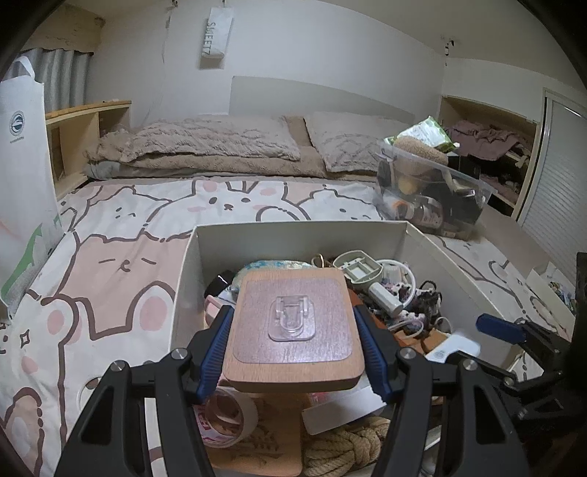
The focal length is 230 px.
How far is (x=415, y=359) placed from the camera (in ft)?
0.226

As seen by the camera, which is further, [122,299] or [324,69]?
[324,69]

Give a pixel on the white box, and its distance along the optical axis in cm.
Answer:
[371, 235], 31.1 cm

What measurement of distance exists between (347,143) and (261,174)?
386 mm

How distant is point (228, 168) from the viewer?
72.0 cm

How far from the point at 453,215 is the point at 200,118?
98.4 cm

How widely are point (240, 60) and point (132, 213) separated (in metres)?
0.953

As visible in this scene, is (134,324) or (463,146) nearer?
(134,324)

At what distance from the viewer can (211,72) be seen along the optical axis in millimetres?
814

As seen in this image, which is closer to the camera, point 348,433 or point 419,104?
point 348,433

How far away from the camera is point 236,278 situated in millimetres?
237

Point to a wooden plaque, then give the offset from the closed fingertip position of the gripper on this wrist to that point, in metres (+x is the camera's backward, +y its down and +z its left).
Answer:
(294, 330), offset (0.032, 0.001, -0.002)

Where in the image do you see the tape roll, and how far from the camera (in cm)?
[228,415], 12.3 cm

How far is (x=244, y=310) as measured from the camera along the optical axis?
0.111m

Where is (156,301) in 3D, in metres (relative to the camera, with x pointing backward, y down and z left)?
(-0.275, 0.072, 0.193)

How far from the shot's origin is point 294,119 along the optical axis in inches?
38.90

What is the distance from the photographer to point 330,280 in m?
0.126

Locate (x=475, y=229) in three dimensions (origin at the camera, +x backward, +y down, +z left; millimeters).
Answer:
(-630, -82, -689)

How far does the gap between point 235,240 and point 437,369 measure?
243 mm

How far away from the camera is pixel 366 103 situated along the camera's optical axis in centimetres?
106.6
